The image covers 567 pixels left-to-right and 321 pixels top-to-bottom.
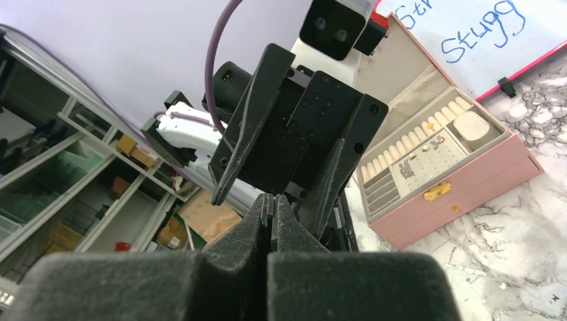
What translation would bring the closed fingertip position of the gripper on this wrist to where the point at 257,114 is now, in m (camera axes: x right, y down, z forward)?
(-0.012, -0.049, 0.033)

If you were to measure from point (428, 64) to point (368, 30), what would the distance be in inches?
14.20

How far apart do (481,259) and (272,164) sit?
323mm

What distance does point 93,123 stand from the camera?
2.585 m

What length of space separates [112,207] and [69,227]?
0.310m

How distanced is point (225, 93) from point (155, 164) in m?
2.447

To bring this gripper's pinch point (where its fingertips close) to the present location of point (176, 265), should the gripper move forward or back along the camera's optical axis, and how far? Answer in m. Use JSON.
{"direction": "back", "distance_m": 0.117}

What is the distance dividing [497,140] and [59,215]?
8.781 feet

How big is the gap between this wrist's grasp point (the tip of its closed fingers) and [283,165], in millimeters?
74

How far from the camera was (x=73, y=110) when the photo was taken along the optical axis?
7.926ft

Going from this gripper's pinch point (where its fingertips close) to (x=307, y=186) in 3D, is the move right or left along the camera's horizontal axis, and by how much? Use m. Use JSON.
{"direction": "right", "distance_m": 0.023}

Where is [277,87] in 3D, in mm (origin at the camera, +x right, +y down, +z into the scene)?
(-5, -50, 194)

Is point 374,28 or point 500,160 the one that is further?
point 500,160

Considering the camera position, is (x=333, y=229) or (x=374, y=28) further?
(x=333, y=229)

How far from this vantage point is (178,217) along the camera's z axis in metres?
1.082

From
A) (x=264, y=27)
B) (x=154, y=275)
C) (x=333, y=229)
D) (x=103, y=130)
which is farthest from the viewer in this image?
(x=103, y=130)

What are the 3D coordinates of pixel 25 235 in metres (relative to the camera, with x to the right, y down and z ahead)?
(-1.752, 0.492, 1.936)

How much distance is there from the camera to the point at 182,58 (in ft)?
2.414

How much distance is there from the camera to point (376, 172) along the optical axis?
535 millimetres

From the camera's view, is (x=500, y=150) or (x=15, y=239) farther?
(x=15, y=239)

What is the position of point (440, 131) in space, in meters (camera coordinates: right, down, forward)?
(0.249, -0.049, 0.462)

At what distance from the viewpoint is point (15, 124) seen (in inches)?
95.66

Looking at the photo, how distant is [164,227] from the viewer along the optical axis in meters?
2.433

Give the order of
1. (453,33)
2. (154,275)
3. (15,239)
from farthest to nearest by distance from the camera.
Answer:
(15,239) > (453,33) > (154,275)

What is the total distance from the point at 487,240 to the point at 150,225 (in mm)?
2612

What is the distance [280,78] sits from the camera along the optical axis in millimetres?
195

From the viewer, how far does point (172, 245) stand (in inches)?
92.55
